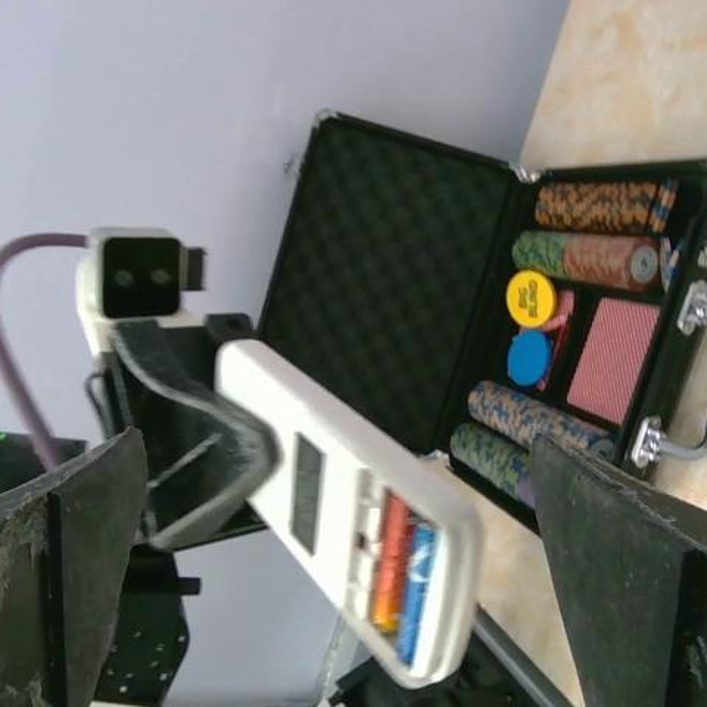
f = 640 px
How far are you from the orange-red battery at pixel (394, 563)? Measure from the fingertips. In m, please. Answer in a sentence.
The gap between the jaw tips and the orange-red battery at pixel (394, 563) is about 0.037 metres.

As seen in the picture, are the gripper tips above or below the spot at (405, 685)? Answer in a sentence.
The gripper tips appear above the spot at (405, 685) in the picture.

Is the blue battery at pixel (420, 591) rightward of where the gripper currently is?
Yes

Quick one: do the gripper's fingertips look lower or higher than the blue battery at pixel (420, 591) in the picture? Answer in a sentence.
The gripper's fingertips are higher in the picture.

